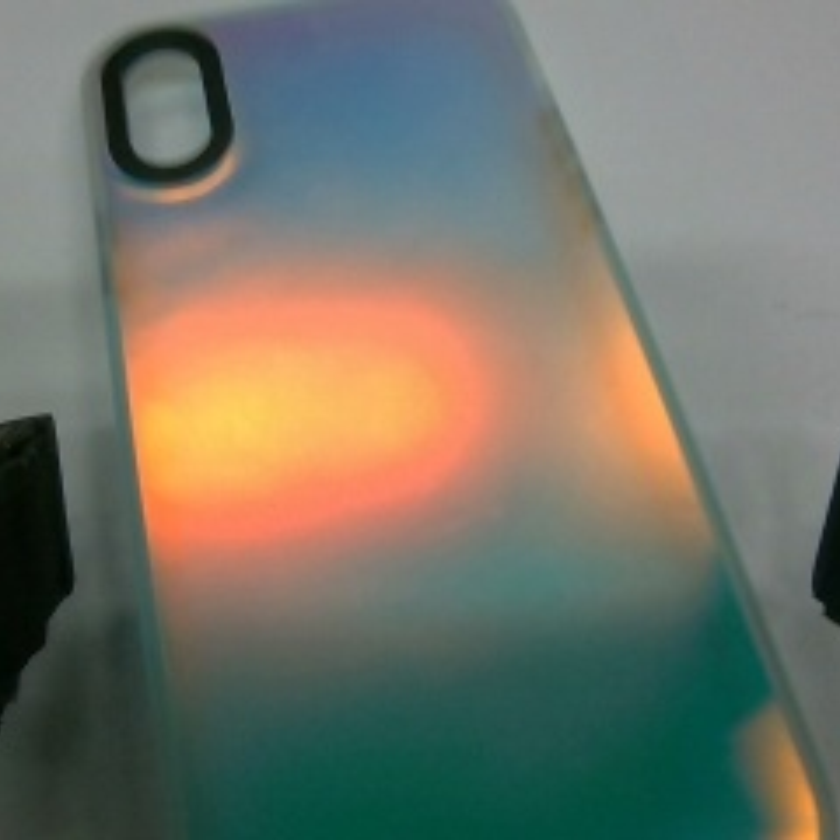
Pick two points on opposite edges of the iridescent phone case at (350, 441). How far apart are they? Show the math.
True span: about 7.0 cm
Opposite edges: (137, 464), (666, 409)
Span in pixels = sqrt((666 - 137)^2 + (464 - 409)^2) = 532 px
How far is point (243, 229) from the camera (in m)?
0.118
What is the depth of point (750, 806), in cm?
8.0
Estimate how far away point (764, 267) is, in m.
0.124
